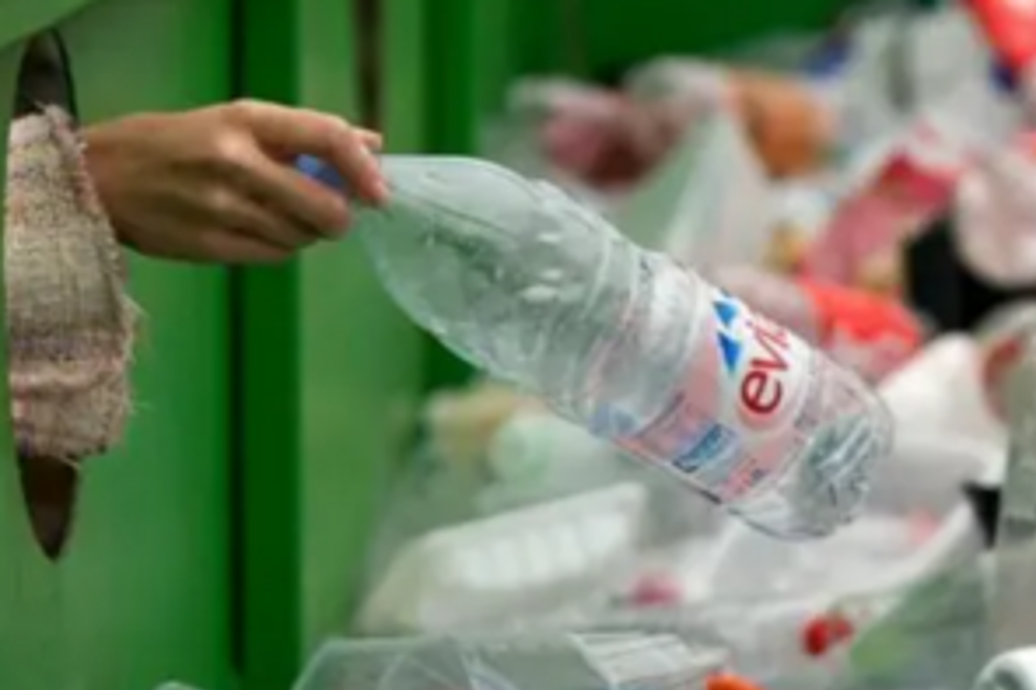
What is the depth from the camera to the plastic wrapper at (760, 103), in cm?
415.0
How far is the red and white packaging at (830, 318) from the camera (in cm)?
317.2
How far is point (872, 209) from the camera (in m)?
3.634
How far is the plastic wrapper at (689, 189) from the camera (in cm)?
353.1
